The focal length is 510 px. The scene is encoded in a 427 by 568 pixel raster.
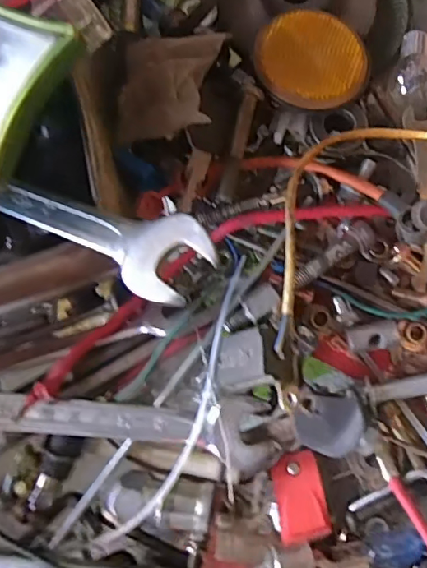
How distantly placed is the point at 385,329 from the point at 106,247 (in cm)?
12.2

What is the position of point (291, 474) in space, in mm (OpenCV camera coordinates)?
(35, 76, 222)

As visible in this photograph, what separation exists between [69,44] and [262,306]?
0.396ft

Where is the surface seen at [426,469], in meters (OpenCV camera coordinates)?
(0.089, 0.075, 0.211)

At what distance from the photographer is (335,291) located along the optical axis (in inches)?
8.81

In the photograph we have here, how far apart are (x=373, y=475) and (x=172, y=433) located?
84mm

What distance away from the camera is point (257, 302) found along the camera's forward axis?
0.712 feet

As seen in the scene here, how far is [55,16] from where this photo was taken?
18.4cm

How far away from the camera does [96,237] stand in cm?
18.4

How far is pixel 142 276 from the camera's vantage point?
17.1 cm

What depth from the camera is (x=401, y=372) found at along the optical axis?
0.223 m

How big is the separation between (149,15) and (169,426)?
0.654 ft

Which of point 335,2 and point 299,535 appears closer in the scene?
point 299,535

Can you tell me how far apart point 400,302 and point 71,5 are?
17.9 cm

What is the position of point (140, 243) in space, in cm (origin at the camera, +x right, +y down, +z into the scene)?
(-2.3, -1.5, 17.6)

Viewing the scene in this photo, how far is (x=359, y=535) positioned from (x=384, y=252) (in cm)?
11.5

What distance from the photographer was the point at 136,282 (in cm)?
17.2

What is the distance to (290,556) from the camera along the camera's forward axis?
0.665 ft

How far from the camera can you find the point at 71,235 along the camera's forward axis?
18.7 centimetres
